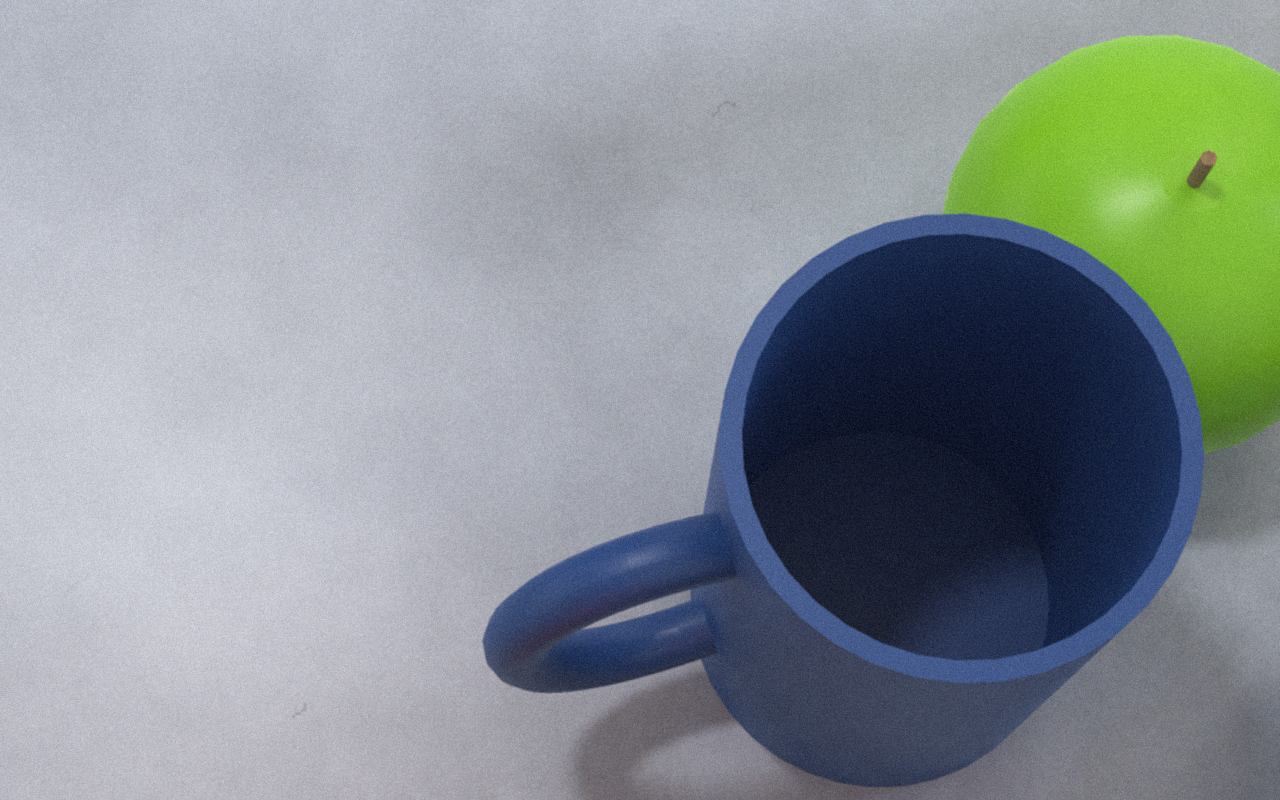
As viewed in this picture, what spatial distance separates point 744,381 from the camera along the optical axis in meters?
0.355

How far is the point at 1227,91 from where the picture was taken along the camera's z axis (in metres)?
0.420

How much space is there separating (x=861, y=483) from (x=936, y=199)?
0.188 feet

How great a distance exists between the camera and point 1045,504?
0.444 meters

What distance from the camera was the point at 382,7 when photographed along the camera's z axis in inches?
19.28

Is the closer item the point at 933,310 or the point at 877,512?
the point at 933,310

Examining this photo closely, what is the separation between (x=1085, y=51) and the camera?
436 mm

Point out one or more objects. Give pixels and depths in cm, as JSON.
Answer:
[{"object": "mug", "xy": [905, 503], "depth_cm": 46.2}]

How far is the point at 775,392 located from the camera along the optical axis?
405 mm

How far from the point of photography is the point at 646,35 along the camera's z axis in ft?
1.605

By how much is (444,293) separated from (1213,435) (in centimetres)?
14.0

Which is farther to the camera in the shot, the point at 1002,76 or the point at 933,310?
the point at 1002,76

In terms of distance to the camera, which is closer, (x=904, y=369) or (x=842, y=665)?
(x=842, y=665)

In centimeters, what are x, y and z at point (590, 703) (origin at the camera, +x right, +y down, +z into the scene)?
(-0.9, 5.3, 45.5)

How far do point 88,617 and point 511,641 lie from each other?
11.2 cm

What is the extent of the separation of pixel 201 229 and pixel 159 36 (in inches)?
1.55

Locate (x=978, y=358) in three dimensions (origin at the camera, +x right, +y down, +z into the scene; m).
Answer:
(0.054, -0.007, 0.413)

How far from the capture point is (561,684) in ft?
1.361
